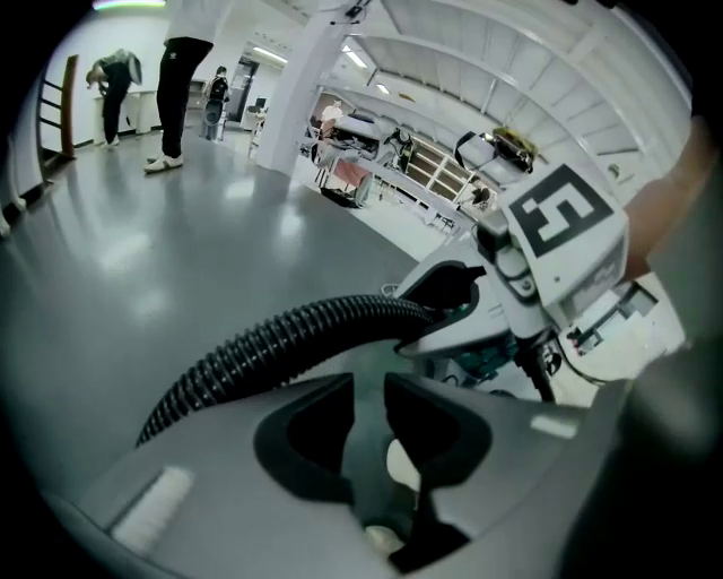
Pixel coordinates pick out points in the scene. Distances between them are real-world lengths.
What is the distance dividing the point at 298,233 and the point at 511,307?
0.727 m

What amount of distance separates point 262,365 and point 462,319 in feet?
0.439

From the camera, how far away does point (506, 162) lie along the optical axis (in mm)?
548

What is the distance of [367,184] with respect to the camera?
2.089 m

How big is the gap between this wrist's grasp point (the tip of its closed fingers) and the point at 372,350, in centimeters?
36.7

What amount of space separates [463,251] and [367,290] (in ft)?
1.575

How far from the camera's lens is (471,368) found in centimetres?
39.0

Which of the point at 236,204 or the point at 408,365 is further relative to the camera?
the point at 236,204

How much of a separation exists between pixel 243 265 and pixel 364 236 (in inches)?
23.90

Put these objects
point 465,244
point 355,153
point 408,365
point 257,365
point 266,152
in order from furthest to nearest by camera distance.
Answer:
1. point 266,152
2. point 355,153
3. point 408,365
4. point 465,244
5. point 257,365

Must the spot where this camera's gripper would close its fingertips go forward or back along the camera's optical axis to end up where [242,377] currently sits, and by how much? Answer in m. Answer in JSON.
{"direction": "back", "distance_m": 0.054}

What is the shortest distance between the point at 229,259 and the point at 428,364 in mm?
692

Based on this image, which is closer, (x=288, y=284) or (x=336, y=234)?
(x=288, y=284)

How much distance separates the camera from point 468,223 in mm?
786

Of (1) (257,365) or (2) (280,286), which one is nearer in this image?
(1) (257,365)

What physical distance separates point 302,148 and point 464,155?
1158mm

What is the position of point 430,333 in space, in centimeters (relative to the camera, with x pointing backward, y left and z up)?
(-13.5, -5.3, -3.7)

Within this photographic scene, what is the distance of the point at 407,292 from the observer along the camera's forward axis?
0.570 ft

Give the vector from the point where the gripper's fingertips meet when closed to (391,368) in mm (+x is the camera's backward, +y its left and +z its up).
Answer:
(-327, -58, -162)

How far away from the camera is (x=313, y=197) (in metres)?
0.976

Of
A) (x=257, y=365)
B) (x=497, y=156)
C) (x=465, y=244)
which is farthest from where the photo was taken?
(x=497, y=156)

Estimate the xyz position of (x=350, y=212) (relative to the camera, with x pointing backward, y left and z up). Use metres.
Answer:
(-1.364, 0.138, 0.650)

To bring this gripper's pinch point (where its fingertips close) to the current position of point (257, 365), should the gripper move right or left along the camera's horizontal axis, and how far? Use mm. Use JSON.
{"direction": "left", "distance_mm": 54}

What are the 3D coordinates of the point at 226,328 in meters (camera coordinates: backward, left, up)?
(-0.320, 0.322, -0.091)

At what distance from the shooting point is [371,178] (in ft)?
6.704

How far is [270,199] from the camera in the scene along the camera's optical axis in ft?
2.482

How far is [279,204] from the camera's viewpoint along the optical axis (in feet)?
2.492
